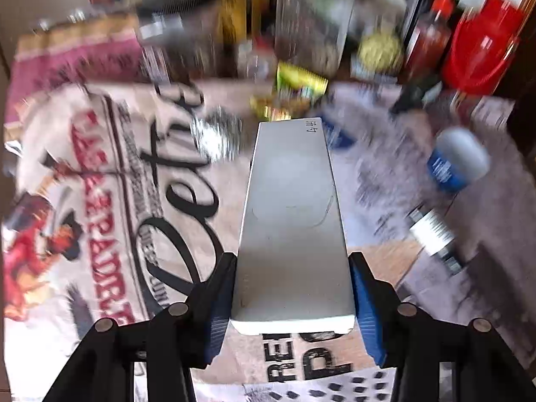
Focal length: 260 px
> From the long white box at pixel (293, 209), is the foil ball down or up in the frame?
up
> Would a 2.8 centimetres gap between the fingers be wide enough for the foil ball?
No.
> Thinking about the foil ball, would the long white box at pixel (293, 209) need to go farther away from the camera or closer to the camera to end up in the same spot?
farther
